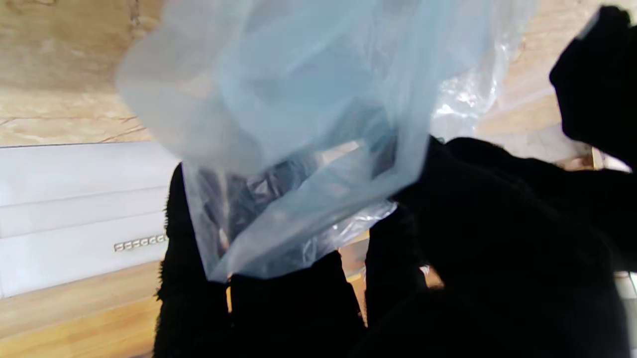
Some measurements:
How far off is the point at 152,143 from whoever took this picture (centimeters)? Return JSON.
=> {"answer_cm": 27.0}
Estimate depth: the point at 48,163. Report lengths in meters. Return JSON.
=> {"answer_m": 0.247}
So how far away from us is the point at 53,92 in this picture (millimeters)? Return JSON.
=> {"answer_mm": 167}
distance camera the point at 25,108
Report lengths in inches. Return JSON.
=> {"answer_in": 6.9}
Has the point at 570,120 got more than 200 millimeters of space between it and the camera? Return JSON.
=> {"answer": false}
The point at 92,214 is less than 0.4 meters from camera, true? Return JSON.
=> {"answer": true}
